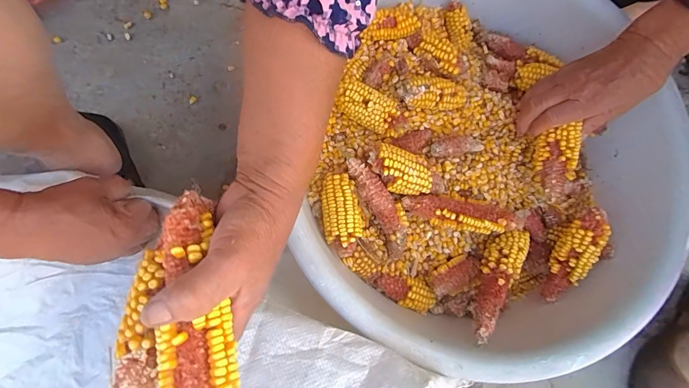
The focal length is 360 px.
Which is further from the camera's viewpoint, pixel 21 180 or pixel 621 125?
pixel 621 125

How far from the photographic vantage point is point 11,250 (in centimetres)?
28.3

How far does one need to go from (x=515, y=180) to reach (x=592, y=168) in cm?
14.9

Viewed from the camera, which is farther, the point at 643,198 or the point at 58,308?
the point at 643,198

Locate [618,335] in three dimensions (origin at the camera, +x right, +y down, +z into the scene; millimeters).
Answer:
(280, 144, 363)

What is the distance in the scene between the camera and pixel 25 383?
369 mm

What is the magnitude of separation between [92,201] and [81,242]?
0.037m

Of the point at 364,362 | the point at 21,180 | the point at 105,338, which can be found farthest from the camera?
the point at 105,338

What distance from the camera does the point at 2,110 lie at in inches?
10.01

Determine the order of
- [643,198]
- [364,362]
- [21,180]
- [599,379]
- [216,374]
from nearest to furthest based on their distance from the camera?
[216,374]
[364,362]
[21,180]
[643,198]
[599,379]

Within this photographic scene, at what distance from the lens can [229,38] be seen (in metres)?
0.546

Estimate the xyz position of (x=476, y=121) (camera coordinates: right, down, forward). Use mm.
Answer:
(175, -96, 471)

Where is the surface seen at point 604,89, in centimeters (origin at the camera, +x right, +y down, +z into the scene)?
(27.3, -11.0, 37.3)

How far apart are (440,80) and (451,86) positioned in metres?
0.015

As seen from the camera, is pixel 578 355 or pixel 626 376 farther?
pixel 626 376

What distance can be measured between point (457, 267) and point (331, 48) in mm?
301

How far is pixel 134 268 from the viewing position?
42.0cm

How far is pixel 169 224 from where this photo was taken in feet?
0.749

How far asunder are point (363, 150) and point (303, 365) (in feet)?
0.808

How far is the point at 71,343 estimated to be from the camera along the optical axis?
0.386m

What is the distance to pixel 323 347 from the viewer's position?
0.307 metres

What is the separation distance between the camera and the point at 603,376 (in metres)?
0.530

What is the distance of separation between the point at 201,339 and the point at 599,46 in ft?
1.848
